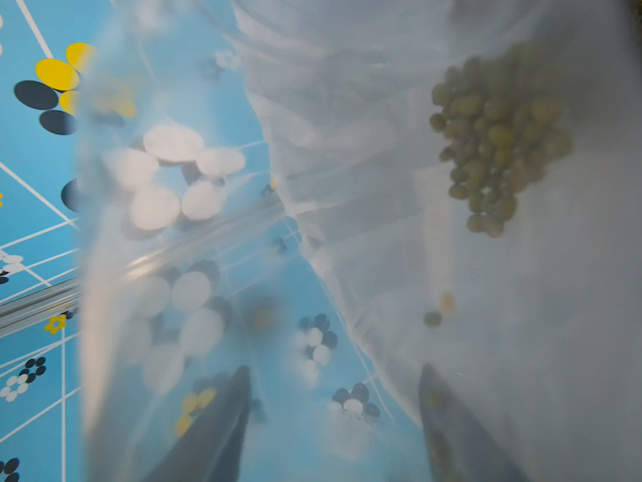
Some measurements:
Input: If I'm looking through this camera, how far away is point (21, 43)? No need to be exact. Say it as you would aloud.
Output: twenty-seven centimetres
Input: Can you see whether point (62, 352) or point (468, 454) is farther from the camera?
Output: point (62, 352)
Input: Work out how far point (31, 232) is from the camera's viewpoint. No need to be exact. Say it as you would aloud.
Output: forty-four centimetres
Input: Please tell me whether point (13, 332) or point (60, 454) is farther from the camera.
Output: point (13, 332)
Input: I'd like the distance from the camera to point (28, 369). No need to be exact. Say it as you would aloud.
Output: fifty-two centimetres
